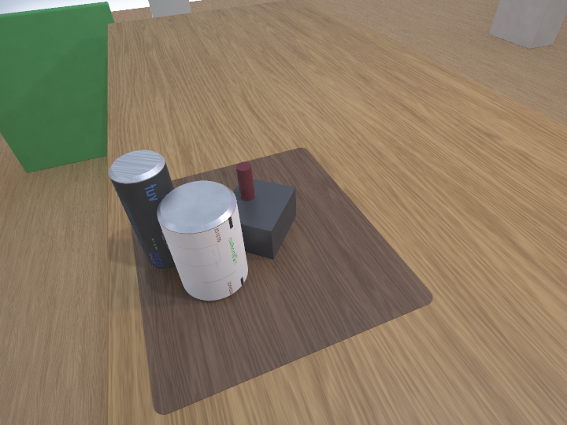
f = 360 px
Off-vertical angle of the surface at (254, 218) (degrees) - 90 degrees
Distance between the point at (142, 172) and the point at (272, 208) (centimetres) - 14.9cm
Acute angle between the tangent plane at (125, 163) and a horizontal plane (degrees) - 0 degrees
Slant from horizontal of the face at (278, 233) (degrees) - 90 degrees
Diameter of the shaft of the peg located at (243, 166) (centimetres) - 1.8cm
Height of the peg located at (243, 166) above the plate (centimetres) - 4.5cm
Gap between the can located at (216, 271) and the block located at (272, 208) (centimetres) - 0.6cm
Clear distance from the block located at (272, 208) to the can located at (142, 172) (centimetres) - 3.3cm
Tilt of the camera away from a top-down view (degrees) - 48 degrees
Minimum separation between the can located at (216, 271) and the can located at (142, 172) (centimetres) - 0.5cm
